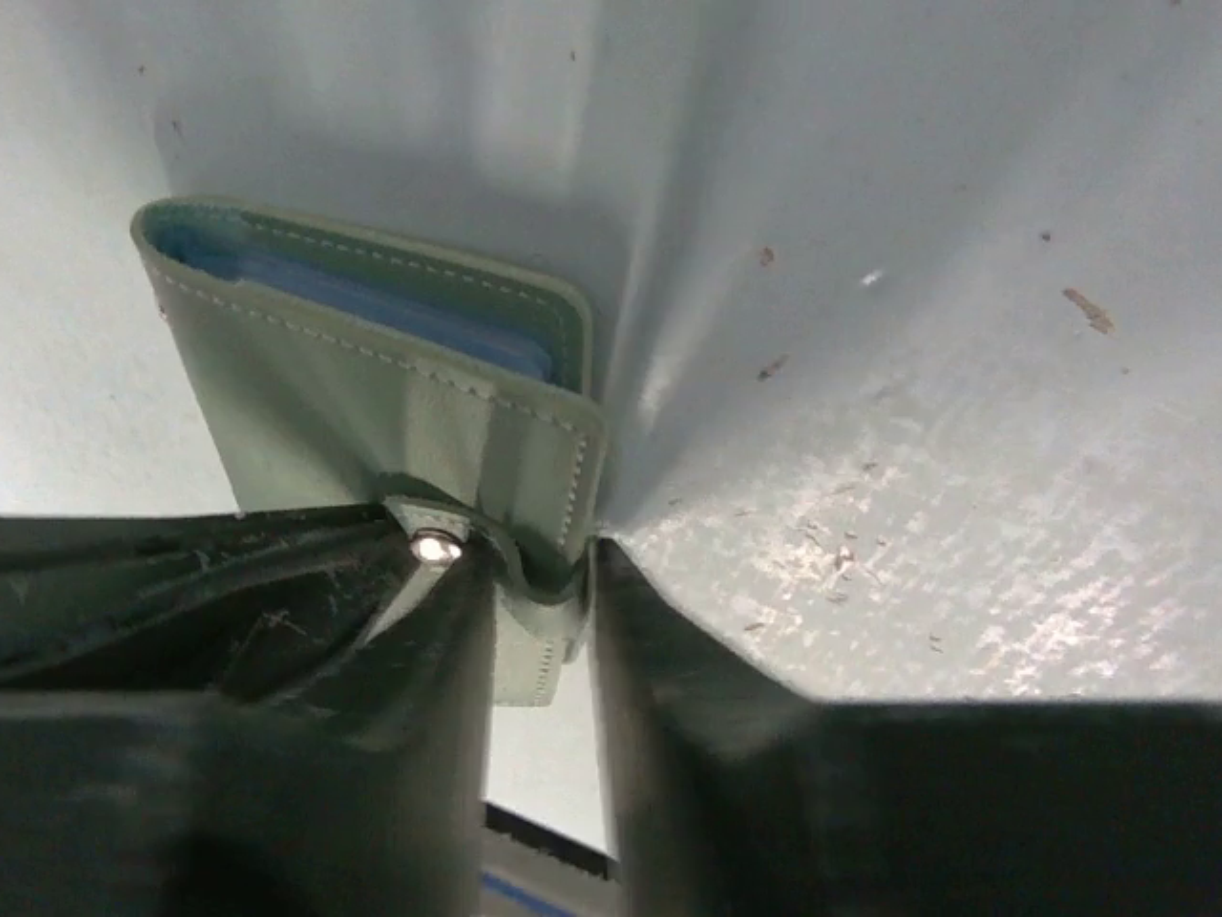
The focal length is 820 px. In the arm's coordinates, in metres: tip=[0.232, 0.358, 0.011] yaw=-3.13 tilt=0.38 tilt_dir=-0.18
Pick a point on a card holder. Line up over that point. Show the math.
Card holder: pixel (384, 352)
Going straight down, the gripper lands at: (542, 556)
Gap right in the image ≈ -0.019 m
Gap up in the image ≈ 0.049 m
Image right, in the arm's axes = (cos(yaw), sin(yaw)) = (cos(-3.13), sin(-3.13)) = (-1.000, -0.012)
Image up, in the arm's axes = (-sin(yaw), cos(yaw)) = (0.012, -1.000)
Move = gap right × image right + gap up × image up = -0.019 × (-1.000, -0.012) + 0.049 × (0.012, -1.000) = (0.020, -0.049) m
Target = tip + move = (0.232, 0.358) + (0.020, -0.049) = (0.252, 0.309) m
Length of the move = √(0.020² + (-0.049)²) = 0.053 m
Lined up already (within 0.02 m)? 0.053 ≥ 0.02, so no
